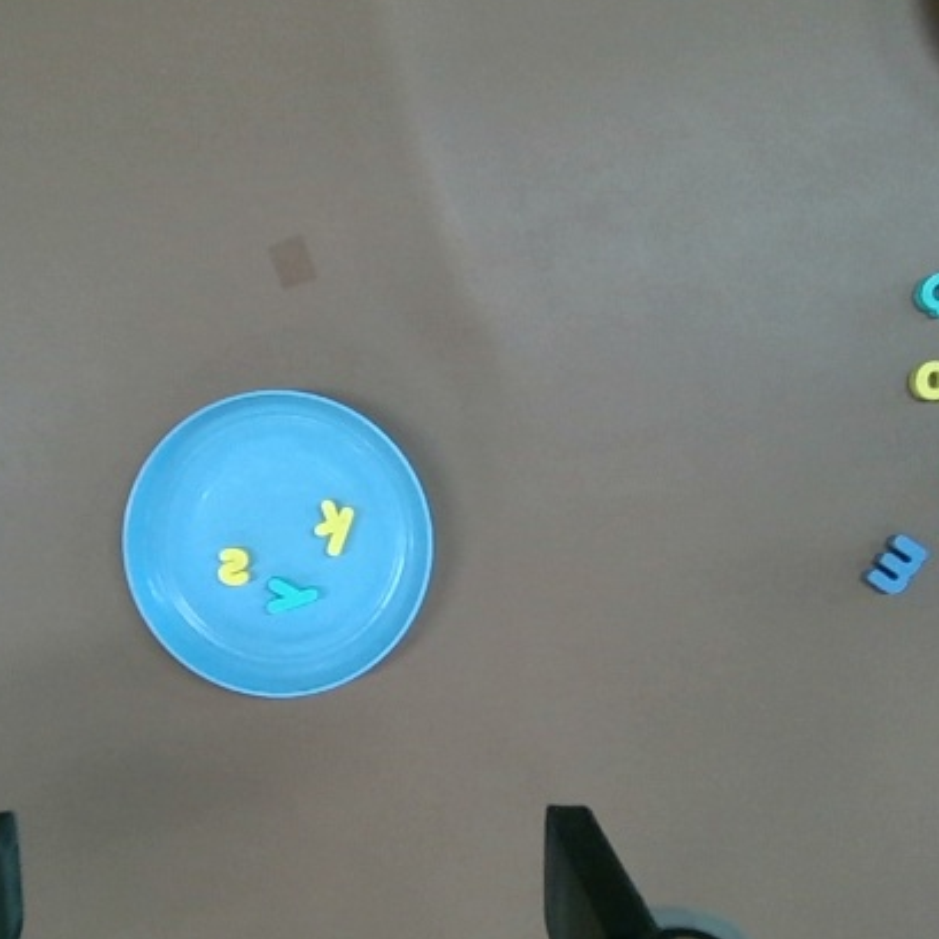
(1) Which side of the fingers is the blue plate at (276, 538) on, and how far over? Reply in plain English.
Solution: 3.4 cm to the left, approximately.
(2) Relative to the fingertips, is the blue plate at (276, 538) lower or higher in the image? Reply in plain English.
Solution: In the image, the blue plate at (276, 538) appears higher than the fingertips.
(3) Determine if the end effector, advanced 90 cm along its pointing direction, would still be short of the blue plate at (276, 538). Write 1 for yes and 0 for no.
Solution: 0
